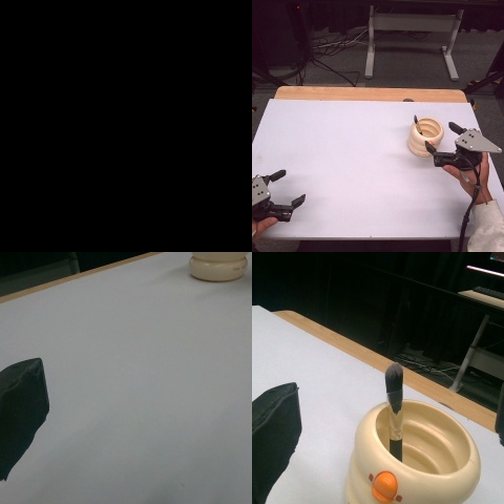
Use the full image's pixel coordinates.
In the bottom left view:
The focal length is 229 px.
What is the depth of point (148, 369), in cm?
22.6
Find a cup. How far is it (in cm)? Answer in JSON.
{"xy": [218, 265], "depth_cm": 38.4}
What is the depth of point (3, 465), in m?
0.07
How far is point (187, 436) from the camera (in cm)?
16.3
